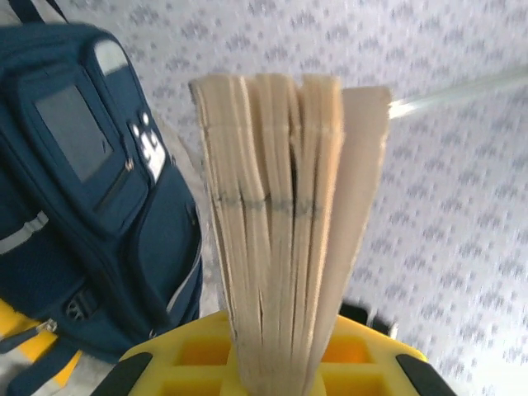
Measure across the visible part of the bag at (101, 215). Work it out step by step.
Physical size ≈ 39.5 cm
Edges: (101, 30), (101, 358)
Size in the image = 358 - 30 = 328 px
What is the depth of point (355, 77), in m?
0.788
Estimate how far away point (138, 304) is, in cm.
36.5
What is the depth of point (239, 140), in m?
0.050
